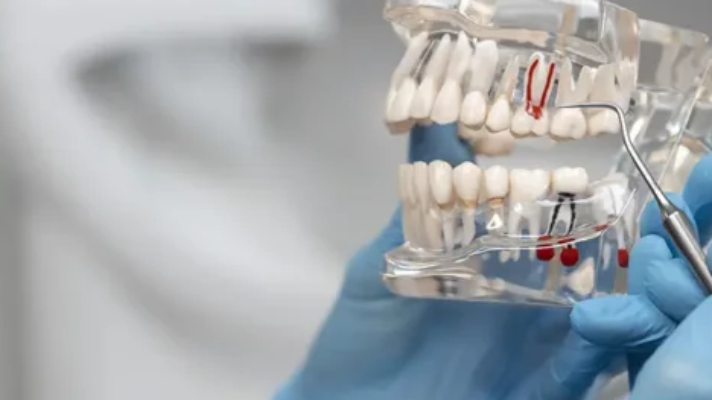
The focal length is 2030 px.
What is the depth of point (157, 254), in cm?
80.8
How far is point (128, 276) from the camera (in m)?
0.823
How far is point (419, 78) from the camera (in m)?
0.535
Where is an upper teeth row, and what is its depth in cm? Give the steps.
Position in the image: (501, 88)
Endpoints: (391, 79), (629, 101)
Apparent size = √((629 − 391)² + (101 − 79)²) = 239 px
Real size ≈ 6.2 cm
Distance = focal length × real size / apparent size = 2030 × 6.2 / 239 = 52.7 cm
